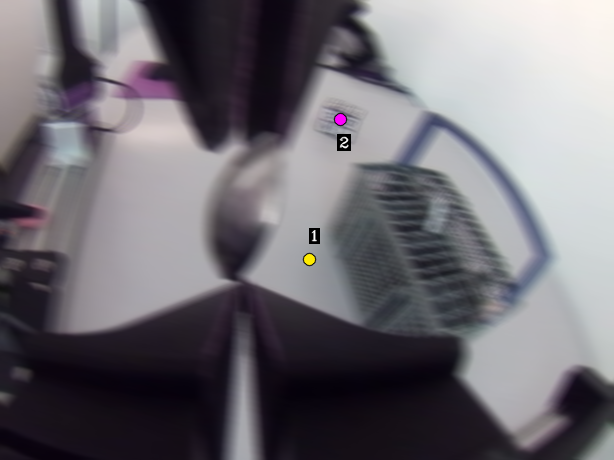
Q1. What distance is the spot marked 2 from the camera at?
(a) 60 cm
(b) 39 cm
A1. a

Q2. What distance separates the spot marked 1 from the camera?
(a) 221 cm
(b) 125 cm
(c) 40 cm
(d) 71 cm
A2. c

